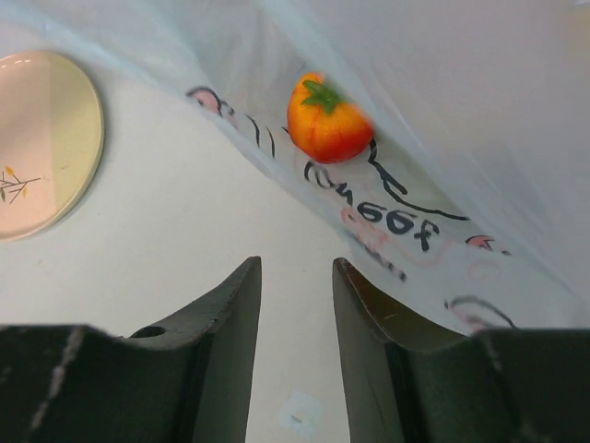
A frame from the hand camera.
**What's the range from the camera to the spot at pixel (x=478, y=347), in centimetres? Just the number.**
3.5

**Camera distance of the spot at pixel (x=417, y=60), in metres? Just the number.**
0.348

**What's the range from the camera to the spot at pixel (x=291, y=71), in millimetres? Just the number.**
364

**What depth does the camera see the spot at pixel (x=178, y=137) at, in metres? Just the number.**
0.372

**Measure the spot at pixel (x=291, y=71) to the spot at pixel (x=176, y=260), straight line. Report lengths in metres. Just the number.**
0.219

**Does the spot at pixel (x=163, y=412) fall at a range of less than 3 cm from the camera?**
no

